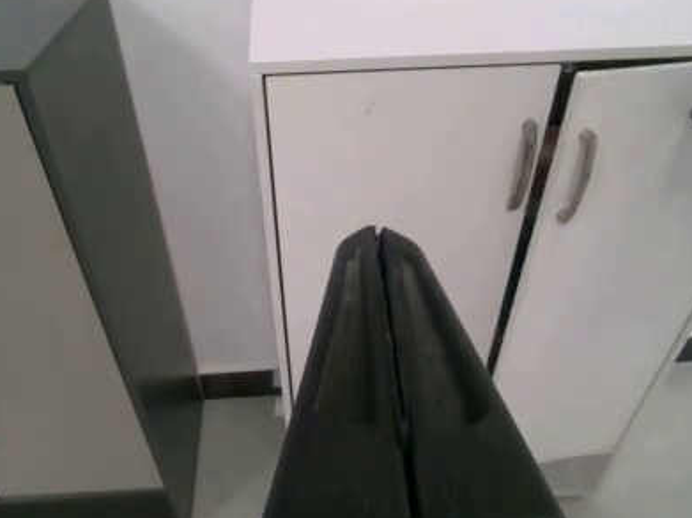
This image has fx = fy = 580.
Input: If I'm looking through this camera, how far away is point 671,101?
Output: 582 millimetres
Input: Along the viewing direction, how far away is point 542,227?
Output: 668 millimetres
Input: Measure the straight-line distance from point 542,227 to point 588,158.
Output: 95 millimetres
